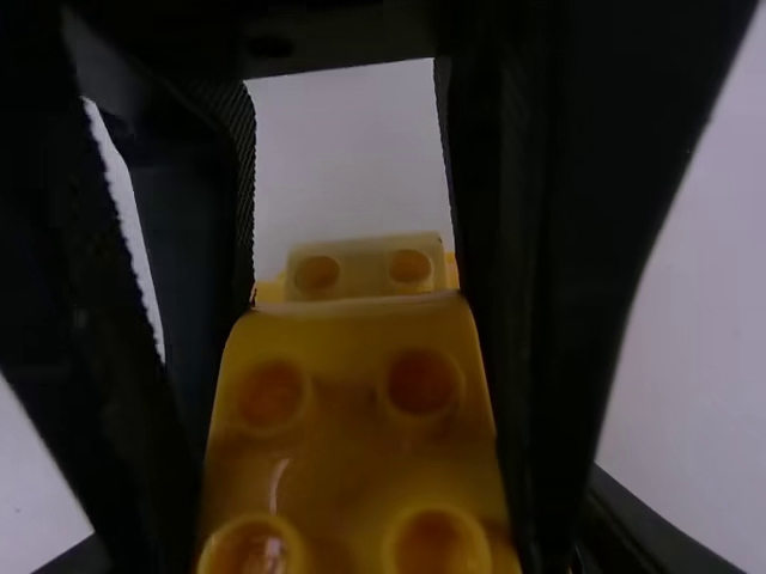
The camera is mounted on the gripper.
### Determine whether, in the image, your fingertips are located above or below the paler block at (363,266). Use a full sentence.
In the image, the fingertips are below the paler block at (363,266).

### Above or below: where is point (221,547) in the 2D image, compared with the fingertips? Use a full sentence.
Point (221,547) appears below the fingertips in the 2D image.

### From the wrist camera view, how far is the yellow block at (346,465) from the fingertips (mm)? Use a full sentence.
The gap from the gripper tips to the yellow block at (346,465) is around 43mm.

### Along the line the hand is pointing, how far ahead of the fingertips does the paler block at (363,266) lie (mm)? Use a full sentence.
The approach depth from the fingertips to the paler block at (363,266) is about 8mm.

